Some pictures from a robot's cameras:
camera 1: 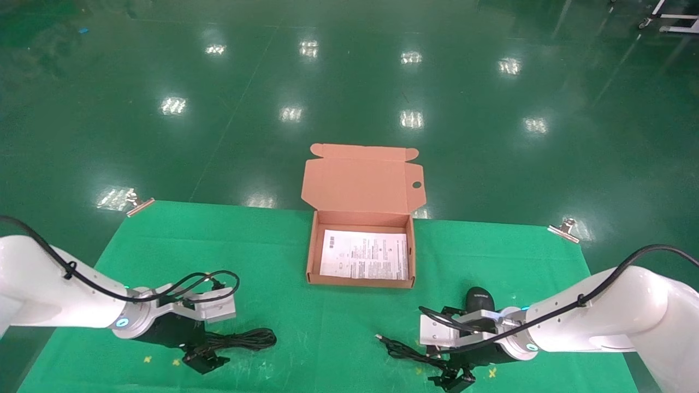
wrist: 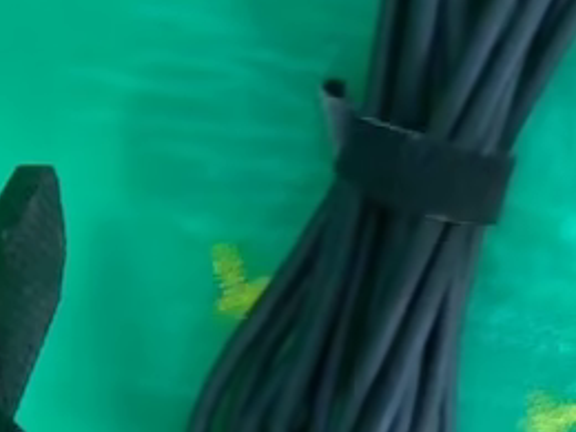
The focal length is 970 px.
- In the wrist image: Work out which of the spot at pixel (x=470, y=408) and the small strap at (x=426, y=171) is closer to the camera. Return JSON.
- {"result": "small strap at (x=426, y=171)"}
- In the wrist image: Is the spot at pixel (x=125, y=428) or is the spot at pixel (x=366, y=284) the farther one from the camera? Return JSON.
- {"result": "spot at pixel (x=125, y=428)"}
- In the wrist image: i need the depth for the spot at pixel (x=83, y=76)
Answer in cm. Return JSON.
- {"result_cm": 17.1}
